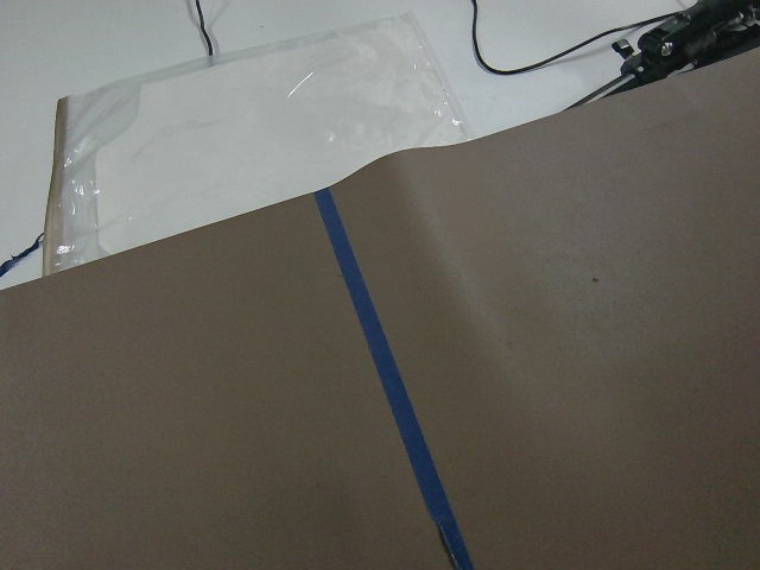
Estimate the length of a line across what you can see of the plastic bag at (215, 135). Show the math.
Actual size ≈ 37.5 cm
Edge pixels: (51, 187), (435, 67)
Size in pixels = sqrt((435 - 51)^2 + (187 - 67)^2) = 402 px
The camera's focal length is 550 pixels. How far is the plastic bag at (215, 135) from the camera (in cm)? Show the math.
Distance from the camera = focal length * actual size / size in pixels = 550 * 37.5 / 402 = 51.3 cm
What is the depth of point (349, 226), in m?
0.33
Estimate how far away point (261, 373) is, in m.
0.29
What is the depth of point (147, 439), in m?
0.28
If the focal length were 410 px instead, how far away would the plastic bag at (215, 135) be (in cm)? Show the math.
Distance from the camera = focal length * actual size / size in pixels = 410 * 37.5 / 402 = 38.2 cm
